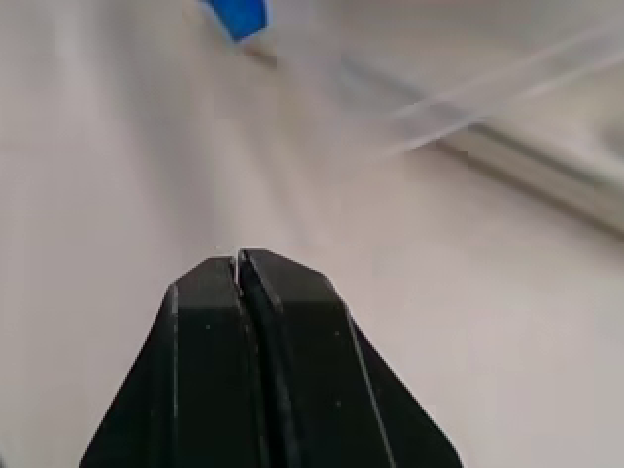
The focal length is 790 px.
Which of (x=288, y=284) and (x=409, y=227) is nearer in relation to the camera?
(x=288, y=284)

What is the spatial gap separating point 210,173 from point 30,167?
5.4 cm

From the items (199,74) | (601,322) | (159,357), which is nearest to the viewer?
(159,357)

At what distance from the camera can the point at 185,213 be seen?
0.20 meters

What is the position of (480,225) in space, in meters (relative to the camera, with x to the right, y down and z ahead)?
(0.037, -0.002, 0.181)

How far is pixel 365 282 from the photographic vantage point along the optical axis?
0.585 feet

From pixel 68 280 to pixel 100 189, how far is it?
0.03 m

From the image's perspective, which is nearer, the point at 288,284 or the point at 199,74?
the point at 288,284

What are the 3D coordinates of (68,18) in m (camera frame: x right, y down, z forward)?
(-0.078, -0.069, 0.239)

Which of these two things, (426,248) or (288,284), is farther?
(426,248)

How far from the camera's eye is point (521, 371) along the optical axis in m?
0.16

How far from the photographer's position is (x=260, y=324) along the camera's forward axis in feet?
0.25

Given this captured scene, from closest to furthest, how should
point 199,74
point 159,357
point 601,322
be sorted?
point 159,357 < point 601,322 < point 199,74

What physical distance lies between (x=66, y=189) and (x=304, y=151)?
65mm

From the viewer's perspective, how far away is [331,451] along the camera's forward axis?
0.06m

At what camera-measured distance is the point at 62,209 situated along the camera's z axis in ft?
0.66

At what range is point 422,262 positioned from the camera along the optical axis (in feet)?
0.59

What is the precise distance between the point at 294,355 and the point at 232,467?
0.01 meters

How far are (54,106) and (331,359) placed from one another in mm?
175

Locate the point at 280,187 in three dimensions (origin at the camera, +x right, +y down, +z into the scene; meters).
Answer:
(-0.008, -0.012, 0.195)

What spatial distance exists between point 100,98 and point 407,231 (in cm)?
9.8

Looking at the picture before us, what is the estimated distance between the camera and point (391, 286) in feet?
0.58

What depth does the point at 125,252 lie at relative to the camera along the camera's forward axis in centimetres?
19.2
